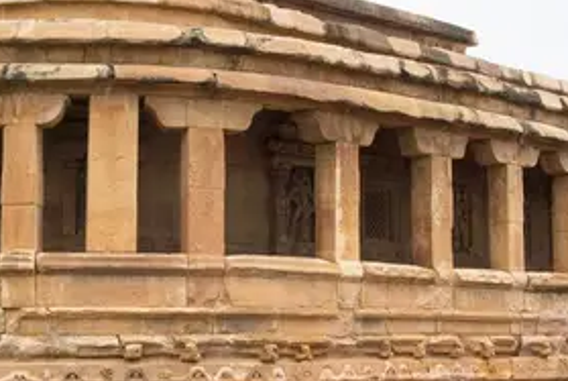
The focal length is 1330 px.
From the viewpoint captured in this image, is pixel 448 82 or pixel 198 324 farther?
pixel 448 82

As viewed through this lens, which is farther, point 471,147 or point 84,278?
point 471,147

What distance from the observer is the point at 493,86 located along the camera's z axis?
1810 cm

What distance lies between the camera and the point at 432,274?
55.3ft

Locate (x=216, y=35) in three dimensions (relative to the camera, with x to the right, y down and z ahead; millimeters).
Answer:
(-756, -1740, 14863)

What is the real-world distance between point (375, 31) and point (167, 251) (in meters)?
4.64

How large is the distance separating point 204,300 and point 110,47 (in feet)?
9.75

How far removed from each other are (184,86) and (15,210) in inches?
89.9

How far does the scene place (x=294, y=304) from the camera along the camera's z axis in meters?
15.2

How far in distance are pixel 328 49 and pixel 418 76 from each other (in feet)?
5.26

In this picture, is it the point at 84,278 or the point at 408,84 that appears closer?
the point at 84,278

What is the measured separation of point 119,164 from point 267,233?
130 inches

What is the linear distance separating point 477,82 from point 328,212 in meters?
3.31

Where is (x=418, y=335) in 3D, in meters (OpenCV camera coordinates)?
(1.67, 1.79, 16.60)

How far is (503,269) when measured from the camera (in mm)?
18182

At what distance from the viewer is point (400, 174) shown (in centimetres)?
1918

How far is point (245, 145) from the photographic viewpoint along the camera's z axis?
17.1 metres

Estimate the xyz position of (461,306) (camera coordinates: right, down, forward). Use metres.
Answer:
(2.30, 1.50, 17.35)

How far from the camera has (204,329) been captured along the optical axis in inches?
575

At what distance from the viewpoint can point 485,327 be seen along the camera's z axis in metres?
17.6

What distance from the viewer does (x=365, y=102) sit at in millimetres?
15955
